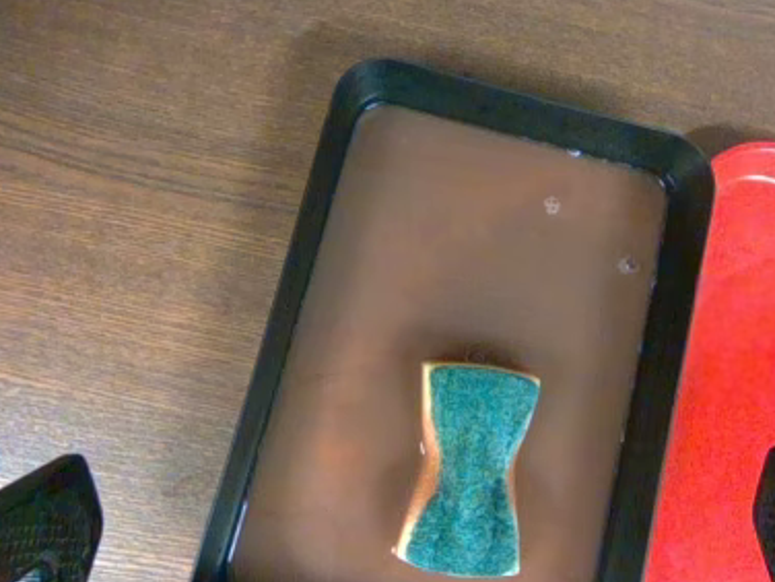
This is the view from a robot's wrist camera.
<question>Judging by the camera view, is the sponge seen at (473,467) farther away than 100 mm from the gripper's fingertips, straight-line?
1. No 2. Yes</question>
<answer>2.</answer>
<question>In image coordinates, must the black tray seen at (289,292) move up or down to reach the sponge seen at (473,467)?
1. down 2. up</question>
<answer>1.</answer>
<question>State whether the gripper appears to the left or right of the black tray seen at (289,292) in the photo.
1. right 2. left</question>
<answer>1.</answer>
